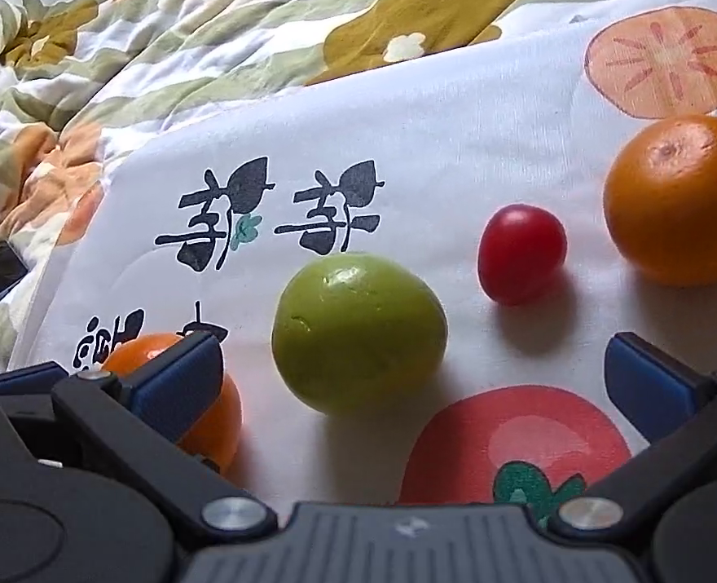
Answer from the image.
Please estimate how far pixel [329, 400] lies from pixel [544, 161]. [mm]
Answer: ~131mm
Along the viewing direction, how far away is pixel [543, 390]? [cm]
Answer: Roughly 19.1cm from the viewpoint.
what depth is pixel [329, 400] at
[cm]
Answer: Around 19.2cm.
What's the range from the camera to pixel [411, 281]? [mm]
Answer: Roughly 191mm.
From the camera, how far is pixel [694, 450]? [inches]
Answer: 2.7in, roughly.
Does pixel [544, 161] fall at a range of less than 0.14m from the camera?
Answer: no
